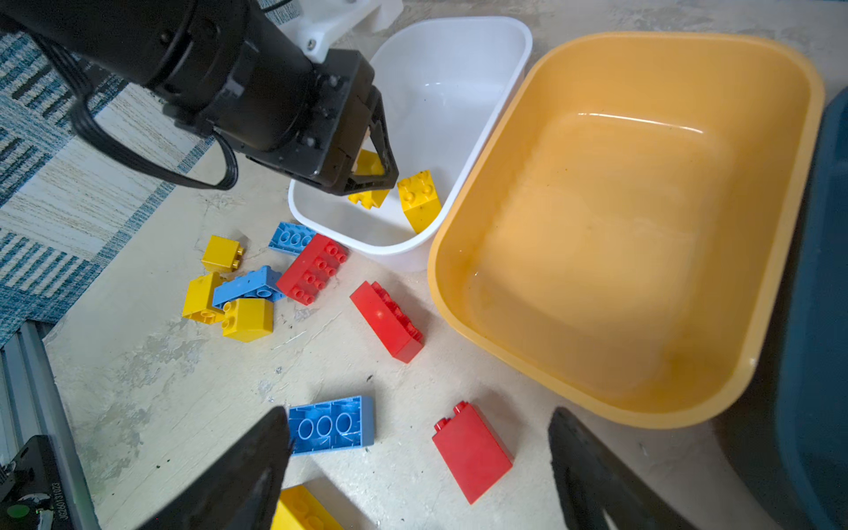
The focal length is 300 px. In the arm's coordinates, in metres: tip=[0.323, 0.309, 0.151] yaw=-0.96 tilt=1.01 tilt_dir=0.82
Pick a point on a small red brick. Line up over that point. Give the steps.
Small red brick: at (472, 451)
Where the gripper would land: (472, 438)
Gap right in the image: about -0.001 m
Gap up in the image: about -0.007 m
Image right, in the arm's axes = (cos(yaw), sin(yaw)) = (cos(-0.96), sin(-0.96)) = (0.574, -0.819)
Image up, in the arm's axes = (-sin(yaw), cos(yaw)) = (0.819, 0.574)
Move = gap right * image right + gap up * image up = -0.001 * (0.574, -0.819) + (-0.007) * (0.819, 0.574) = (-0.006, -0.003) m
Goal = tip + move = (0.323, 0.309) + (-0.006, -0.003) = (0.317, 0.306) m
Length of the move = sqrt((-0.006)^2 + (-0.003)^2) = 0.007 m
Lined up before the move (within 0.02 m)? 0.007 < 0.02, so yes
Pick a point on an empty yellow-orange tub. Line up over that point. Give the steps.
Empty yellow-orange tub: at (642, 229)
Where the gripper would land: (472, 438)
Gap right in the image: about 0.136 m
Gap up in the image: about 0.131 m
Image right, in the arm's axes = (cos(yaw), sin(yaw)) = (cos(-0.96), sin(-0.96)) = (0.574, -0.819)
Image up, in the arm's axes = (-sin(yaw), cos(yaw)) = (0.819, 0.574)
Move = gap right * image right + gap up * image up = 0.136 * (0.574, -0.819) + 0.131 * (0.819, 0.574) = (0.185, -0.036) m
Goal = tip + move = (0.323, 0.309) + (0.185, -0.036) = (0.508, 0.273) m
Length of the move = sqrt(0.185^2 + (-0.036)^2) = 0.188 m
Lined up before the move (within 0.02 m)? 0.188 >= 0.02, so no
